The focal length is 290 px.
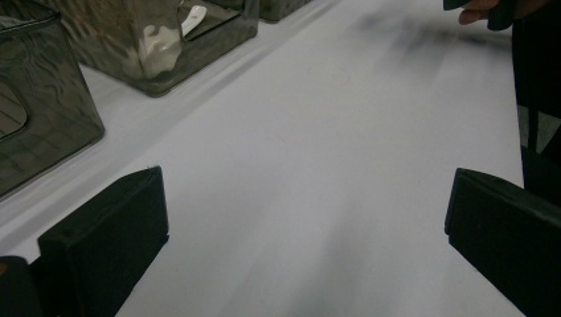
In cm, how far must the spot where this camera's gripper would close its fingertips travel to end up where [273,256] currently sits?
5.8

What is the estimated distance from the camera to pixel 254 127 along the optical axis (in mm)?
214

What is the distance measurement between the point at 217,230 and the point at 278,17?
274mm

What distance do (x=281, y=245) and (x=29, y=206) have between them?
0.136 m

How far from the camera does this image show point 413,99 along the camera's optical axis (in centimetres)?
26.1

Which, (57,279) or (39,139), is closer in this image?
(57,279)

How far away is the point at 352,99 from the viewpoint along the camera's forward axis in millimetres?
251

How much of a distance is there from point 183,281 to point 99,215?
89 millimetres

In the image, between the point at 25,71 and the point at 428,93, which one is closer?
the point at 25,71

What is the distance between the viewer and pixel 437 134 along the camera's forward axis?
0.232 metres

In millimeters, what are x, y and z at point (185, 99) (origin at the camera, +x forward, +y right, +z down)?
(226, -75, -47)

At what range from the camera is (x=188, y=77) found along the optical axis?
0.245m

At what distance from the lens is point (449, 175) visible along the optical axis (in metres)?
0.203

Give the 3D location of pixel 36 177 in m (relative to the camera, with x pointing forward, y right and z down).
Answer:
(0.164, -0.140, 0.011)

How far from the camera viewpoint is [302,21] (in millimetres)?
349

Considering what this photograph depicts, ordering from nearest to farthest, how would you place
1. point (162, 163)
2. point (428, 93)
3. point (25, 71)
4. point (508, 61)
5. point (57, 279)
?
point (57, 279)
point (25, 71)
point (162, 163)
point (428, 93)
point (508, 61)

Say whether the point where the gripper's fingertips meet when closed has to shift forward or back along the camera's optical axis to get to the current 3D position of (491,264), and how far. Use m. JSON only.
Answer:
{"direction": "back", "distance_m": 0.040}

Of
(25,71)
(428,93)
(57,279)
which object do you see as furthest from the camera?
(428,93)

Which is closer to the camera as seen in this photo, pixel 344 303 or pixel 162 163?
pixel 344 303

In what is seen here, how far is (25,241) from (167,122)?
0.105 metres

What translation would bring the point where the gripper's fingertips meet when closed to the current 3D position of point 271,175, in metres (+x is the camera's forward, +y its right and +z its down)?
(0.072, -0.015, 0.003)

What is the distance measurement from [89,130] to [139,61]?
59mm

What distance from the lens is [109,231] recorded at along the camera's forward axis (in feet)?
0.203

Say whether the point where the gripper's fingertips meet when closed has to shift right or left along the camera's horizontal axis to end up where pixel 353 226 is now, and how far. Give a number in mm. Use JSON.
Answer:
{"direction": "right", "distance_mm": 33}

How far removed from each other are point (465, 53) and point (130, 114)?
36.5 cm

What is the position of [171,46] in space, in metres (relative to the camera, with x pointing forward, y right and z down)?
(0.209, -0.080, -0.082)

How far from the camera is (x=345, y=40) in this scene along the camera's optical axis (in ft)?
1.081
